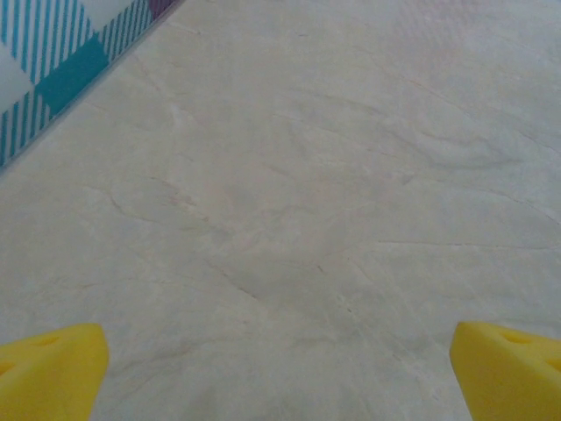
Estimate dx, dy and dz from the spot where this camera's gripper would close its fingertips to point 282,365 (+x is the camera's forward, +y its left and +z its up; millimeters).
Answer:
(79, -3, -42)

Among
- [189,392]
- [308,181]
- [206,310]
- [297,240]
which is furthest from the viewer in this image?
[308,181]

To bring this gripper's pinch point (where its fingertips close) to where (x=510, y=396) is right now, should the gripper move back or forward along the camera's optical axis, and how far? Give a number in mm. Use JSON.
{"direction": "back", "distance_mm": 21}

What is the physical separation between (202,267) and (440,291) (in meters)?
0.13

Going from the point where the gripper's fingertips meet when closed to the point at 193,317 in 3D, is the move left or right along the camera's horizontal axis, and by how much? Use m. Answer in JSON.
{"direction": "left", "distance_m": 0.045}

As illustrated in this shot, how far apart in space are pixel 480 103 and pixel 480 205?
0.324 ft

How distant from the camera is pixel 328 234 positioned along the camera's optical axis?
0.21m

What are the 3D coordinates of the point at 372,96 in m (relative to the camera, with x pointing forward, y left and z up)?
(0.273, -0.077, 0.092)

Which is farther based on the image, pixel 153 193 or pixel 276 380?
pixel 153 193

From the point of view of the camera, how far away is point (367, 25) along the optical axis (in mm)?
323

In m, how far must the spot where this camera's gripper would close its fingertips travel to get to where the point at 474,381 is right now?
0.05

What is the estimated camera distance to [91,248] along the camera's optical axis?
0.20 meters

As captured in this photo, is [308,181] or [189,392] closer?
[189,392]

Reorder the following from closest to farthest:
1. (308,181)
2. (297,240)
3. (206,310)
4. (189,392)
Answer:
(189,392)
(206,310)
(297,240)
(308,181)

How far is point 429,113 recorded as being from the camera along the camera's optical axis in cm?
26.2

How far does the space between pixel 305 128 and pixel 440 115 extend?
0.10 metres

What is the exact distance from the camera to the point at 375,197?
0.731ft

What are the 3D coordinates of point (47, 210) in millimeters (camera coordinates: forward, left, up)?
(219, 146, 0)

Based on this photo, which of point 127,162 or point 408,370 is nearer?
point 408,370

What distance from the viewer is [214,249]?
20.5 cm

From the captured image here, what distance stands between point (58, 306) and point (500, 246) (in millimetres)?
256

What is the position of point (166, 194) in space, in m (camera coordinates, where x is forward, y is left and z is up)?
(0.225, 0.071, 0.011)

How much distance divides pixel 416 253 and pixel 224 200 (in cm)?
12.2

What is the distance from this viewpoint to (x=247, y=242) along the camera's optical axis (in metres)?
0.21

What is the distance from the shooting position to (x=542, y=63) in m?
0.29

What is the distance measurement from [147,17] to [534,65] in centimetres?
39.4

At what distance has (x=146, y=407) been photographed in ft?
0.53
